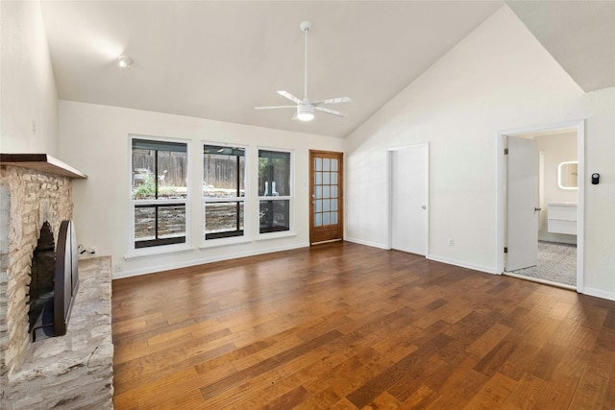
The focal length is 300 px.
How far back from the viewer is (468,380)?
6.59 feet

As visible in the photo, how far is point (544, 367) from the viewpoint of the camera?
215cm

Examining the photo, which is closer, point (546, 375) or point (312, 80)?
point (546, 375)

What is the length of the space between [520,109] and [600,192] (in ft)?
4.61

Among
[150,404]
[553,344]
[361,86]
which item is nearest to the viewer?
[150,404]

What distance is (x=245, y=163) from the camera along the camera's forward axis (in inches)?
218

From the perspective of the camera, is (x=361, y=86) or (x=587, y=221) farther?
(x=361, y=86)

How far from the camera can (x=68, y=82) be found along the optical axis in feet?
11.8

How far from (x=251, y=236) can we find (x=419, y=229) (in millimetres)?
3195

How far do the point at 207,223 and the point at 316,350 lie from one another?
12.8ft

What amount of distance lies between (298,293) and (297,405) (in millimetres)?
1844

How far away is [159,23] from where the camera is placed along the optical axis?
317 cm

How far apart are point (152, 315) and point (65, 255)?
123cm

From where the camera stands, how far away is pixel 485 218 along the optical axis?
448 centimetres

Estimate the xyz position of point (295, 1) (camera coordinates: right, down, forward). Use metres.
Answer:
(-0.14, -2.30, 3.33)

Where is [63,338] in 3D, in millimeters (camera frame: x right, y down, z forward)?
(-1579, 866, 1914)

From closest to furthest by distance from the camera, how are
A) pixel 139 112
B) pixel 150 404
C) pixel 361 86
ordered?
pixel 150 404, pixel 139 112, pixel 361 86

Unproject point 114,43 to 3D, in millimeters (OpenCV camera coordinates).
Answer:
(-2130, -1785, 3264)

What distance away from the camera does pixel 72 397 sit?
1664 mm

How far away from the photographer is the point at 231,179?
5574 millimetres

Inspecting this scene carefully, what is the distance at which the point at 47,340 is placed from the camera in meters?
1.89

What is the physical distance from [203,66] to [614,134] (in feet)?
16.4

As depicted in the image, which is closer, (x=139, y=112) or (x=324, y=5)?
(x=324, y=5)
